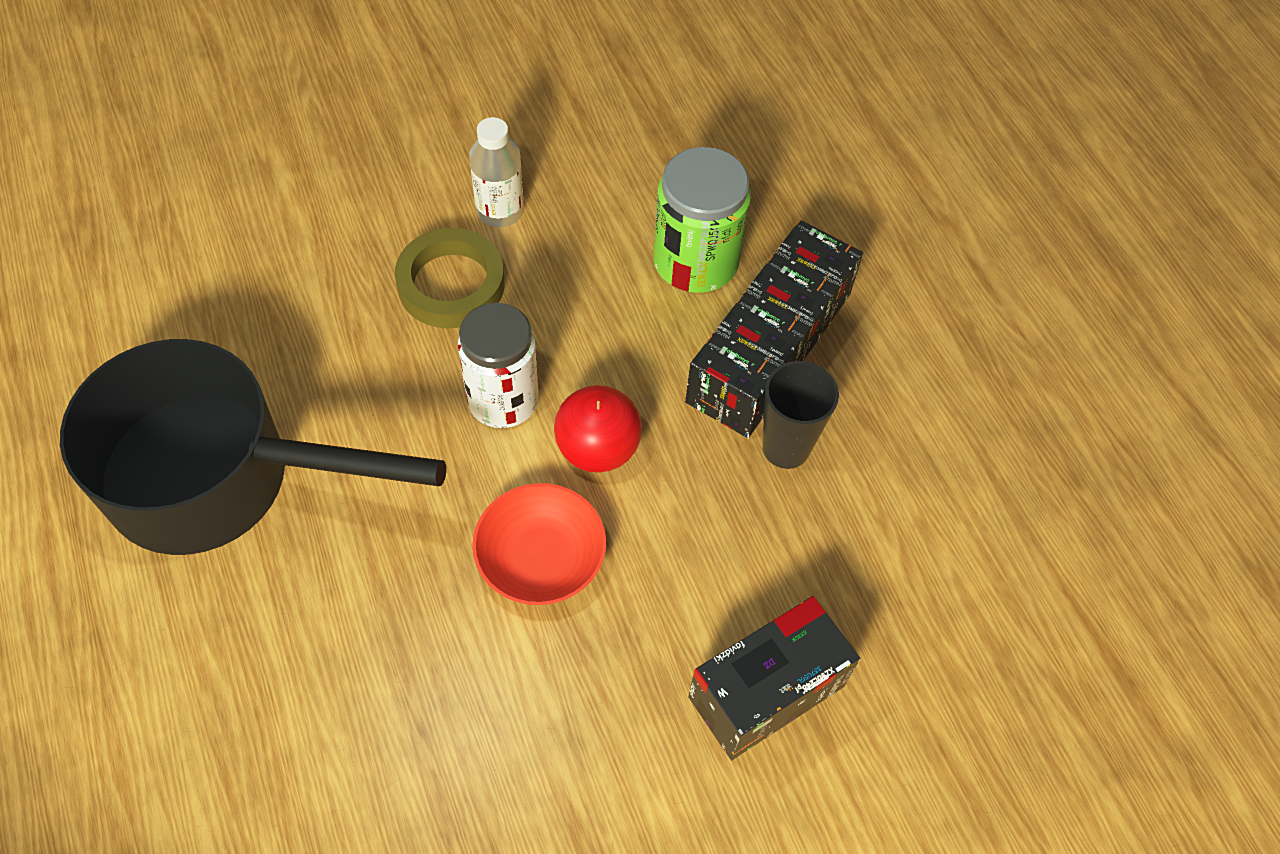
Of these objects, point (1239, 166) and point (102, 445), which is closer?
point (102, 445)

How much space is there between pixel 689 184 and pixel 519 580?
403mm

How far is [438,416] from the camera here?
1.17 m

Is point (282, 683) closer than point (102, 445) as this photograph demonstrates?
Yes

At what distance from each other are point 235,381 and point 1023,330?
773mm

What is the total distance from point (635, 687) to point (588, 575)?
0.343 feet

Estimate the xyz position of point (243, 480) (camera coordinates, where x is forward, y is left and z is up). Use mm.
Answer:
(1043, 338, -46)

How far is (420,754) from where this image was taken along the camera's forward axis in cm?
100.9

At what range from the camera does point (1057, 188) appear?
52.77 inches

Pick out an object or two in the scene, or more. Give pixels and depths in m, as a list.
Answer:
- box (772, 677): 0.975 m

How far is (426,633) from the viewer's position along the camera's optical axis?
41.77 inches

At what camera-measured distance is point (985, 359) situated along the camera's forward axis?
1224mm

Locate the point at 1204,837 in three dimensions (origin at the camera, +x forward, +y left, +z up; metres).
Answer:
(0.998, -0.460, -0.335)

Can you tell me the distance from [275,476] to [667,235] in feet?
1.42

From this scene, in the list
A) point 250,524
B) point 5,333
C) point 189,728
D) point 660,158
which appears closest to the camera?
point 189,728

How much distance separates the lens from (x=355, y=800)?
989mm

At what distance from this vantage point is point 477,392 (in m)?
1.11

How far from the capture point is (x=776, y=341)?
113.9 centimetres
